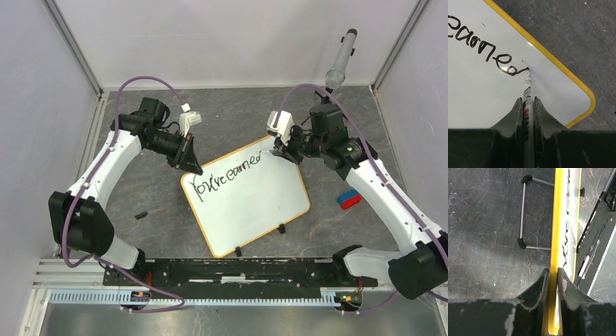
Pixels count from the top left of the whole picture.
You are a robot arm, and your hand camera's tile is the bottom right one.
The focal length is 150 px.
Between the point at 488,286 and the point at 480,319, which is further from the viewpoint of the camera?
the point at 488,286

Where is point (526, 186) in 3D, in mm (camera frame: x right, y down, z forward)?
(-11, -142, 334)

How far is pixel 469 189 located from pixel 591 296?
17.17 inches

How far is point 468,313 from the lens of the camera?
35 mm

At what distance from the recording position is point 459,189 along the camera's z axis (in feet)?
0.92

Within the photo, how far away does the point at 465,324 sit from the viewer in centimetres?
3.4

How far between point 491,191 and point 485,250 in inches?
4.53

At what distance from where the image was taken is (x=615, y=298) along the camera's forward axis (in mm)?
539

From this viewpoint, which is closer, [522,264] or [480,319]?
[480,319]

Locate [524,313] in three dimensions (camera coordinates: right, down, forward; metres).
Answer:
(-0.002, 0.014, 0.035)

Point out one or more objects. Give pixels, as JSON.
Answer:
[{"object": "wire stand", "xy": [522, 213]}]

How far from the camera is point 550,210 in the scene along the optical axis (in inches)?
14.46

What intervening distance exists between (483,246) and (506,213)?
80 mm

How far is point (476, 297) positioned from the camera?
308mm

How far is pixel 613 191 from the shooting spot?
465 mm

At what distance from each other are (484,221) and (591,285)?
36.4 centimetres

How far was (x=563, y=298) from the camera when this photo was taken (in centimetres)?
7.6

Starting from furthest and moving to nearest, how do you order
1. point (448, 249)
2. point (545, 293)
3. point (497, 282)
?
1. point (497, 282)
2. point (448, 249)
3. point (545, 293)
